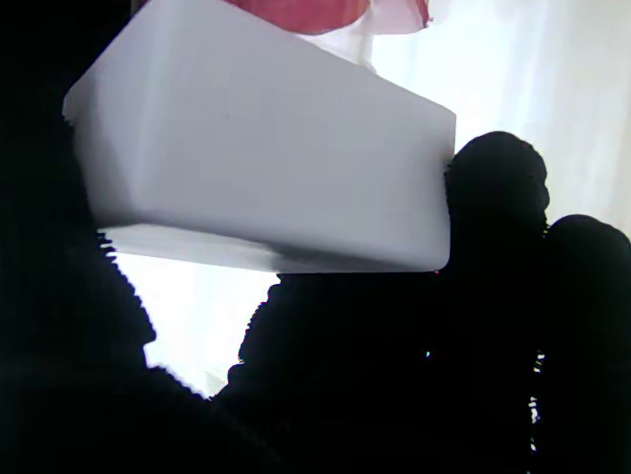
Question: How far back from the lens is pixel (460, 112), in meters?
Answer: Depth: 0.425 meters.

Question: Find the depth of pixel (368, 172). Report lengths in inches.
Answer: 3.9 inches.

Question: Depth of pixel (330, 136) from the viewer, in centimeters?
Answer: That's 9.5 centimeters.

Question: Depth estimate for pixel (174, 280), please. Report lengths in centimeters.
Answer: 57.5 centimeters from the camera.

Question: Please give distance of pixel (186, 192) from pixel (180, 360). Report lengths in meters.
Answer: Close to 0.524 meters.

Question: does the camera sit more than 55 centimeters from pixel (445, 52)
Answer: No

